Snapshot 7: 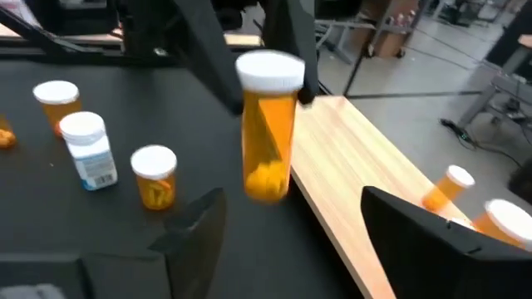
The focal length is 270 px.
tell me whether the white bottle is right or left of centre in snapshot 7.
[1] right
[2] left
2

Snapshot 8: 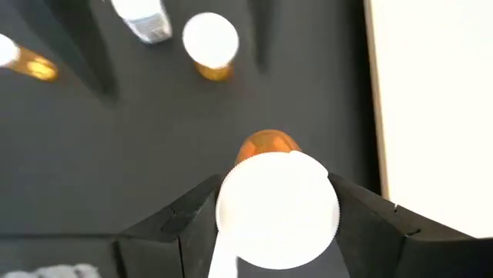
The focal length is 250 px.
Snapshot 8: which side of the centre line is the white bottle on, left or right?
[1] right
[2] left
2

